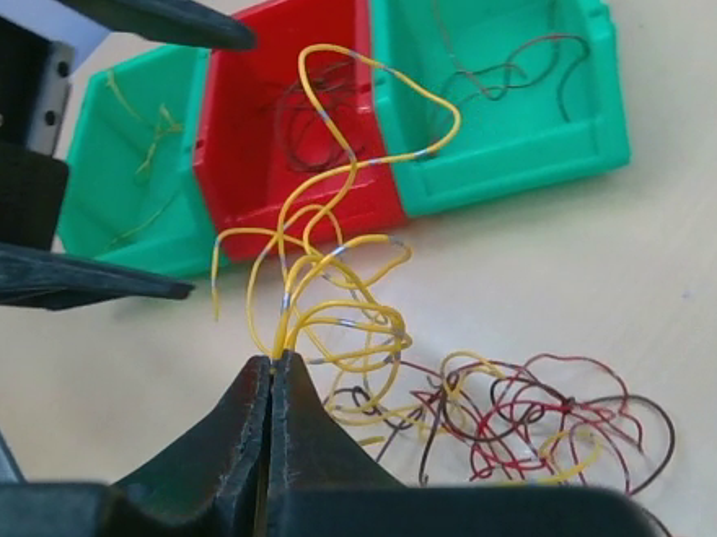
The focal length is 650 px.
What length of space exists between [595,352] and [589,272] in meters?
0.045

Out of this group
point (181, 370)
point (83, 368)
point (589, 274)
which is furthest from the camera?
point (83, 368)

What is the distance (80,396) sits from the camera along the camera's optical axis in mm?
442

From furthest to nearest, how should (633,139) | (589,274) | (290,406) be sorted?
(633,139)
(589,274)
(290,406)

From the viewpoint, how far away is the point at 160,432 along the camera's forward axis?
0.400 m

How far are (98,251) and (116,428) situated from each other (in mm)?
131

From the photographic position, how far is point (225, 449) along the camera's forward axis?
86mm

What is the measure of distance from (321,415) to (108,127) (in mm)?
462

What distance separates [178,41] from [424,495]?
222mm

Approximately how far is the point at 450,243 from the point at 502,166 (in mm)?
58

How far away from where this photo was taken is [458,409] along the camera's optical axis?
0.336 m

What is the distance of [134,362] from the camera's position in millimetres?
440

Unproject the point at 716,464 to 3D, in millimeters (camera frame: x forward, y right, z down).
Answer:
(282, 150, 83)

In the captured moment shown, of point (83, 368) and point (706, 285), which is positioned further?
point (83, 368)

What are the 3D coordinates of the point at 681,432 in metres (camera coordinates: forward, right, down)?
(0.293, 0.142, 0.072)

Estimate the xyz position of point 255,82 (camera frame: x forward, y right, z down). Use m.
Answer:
(0.491, -0.080, -0.143)

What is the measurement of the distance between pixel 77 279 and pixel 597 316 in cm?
24.9

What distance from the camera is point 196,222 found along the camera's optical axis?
16.22 inches

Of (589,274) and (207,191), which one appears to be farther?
(207,191)

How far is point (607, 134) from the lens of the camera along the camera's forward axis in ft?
1.097

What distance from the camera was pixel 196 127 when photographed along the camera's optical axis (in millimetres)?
413

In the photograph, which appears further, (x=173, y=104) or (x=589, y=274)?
(x=173, y=104)

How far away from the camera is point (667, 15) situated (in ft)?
1.348
